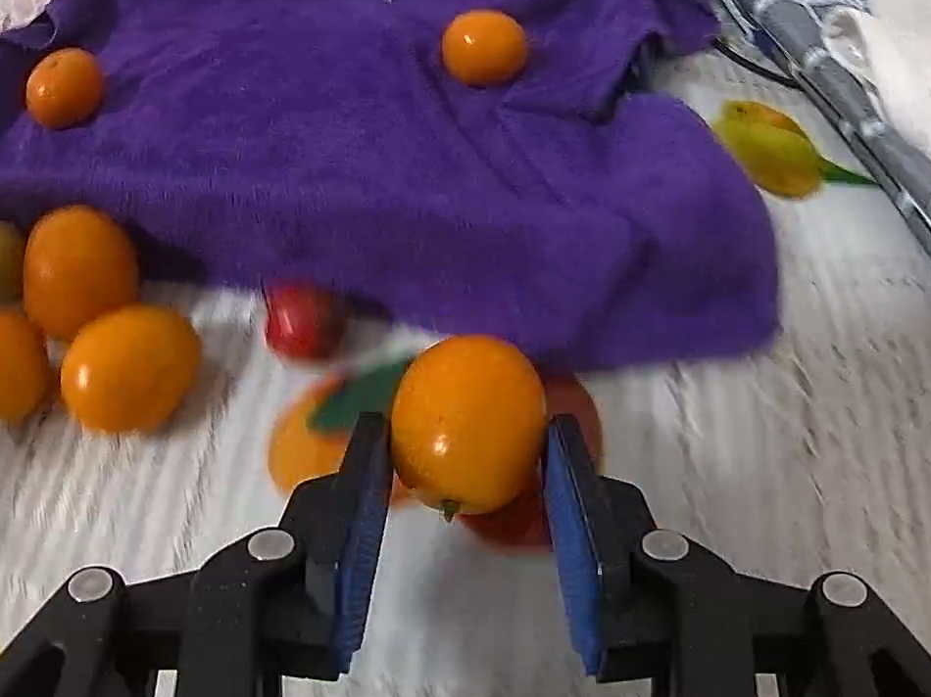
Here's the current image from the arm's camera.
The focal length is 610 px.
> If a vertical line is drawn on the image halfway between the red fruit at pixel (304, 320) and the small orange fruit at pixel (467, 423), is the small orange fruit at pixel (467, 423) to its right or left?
right
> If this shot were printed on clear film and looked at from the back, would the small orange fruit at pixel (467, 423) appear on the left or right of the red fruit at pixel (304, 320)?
left
